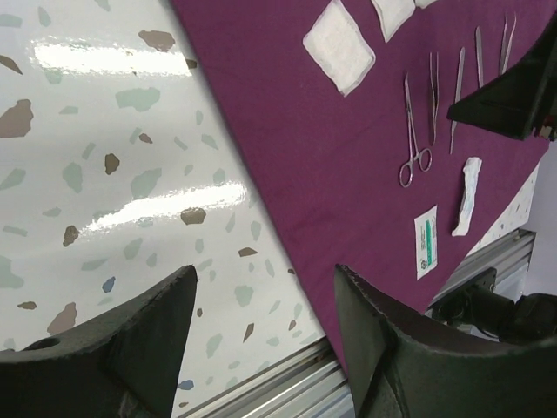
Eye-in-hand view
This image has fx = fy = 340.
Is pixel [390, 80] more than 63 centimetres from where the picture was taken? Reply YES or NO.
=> NO
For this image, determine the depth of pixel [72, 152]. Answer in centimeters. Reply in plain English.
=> It's 19.0 centimetres away.
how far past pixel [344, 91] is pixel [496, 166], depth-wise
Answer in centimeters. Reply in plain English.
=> Roughly 23.2 centimetres farther from the camera.
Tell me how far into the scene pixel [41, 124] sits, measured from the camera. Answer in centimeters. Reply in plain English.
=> 17.9 centimetres or so.
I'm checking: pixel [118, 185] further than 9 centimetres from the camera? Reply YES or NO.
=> YES
